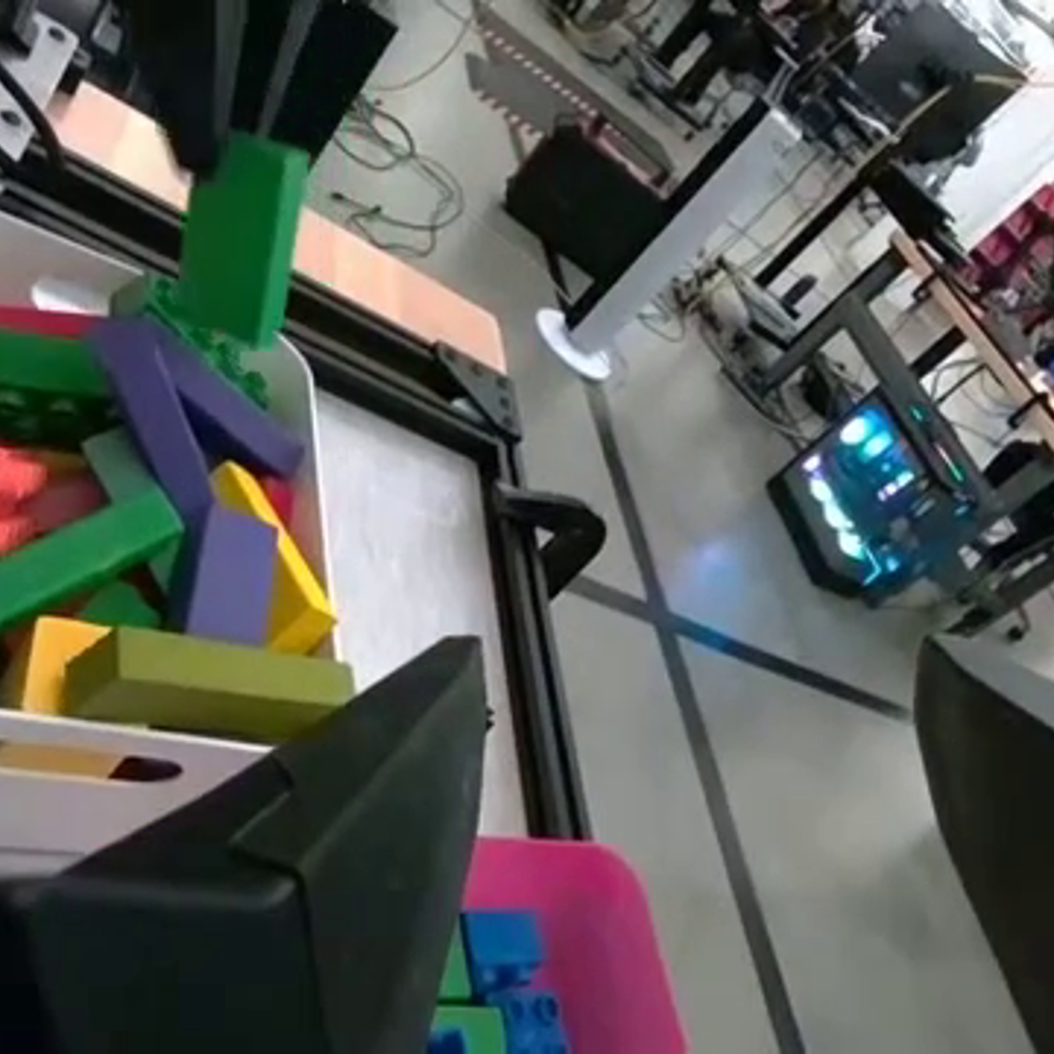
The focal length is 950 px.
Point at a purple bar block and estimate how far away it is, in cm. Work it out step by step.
Location: (121, 338)
Edge pixels: (118, 320), (203, 510)
Apparent size = √((203 - 118)² + (510 - 320)²) = 208 px
Real size ≈ 6.0 cm
Distance = focal length · real size / apparent size = 950 · 6.0 / 208 = 27.4 cm
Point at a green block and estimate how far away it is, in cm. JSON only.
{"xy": [180, 683], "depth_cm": 23.2}
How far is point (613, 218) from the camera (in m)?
3.302
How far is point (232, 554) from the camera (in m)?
0.287
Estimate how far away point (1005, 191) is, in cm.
391.9
